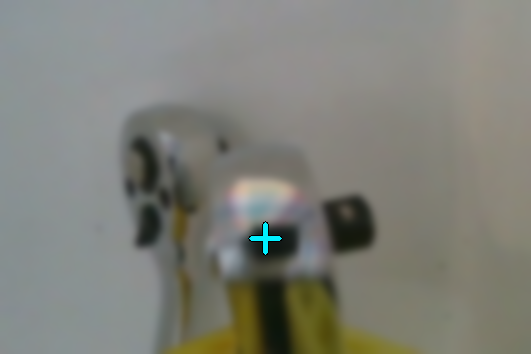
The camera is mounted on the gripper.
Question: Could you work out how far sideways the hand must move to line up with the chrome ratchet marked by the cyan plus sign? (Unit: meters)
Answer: Left 0.004 m

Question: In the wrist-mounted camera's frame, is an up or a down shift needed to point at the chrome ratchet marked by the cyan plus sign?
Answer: Up

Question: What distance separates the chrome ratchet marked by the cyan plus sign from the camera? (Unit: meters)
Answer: About 0.060 m

